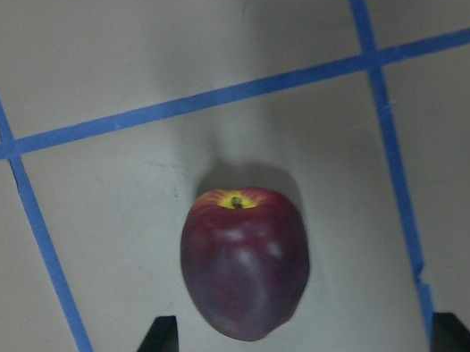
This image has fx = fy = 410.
Q1. gap between jaw tips and the apple near 245,264 (m)? Answer in JSON.
A1. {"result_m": 0.073}

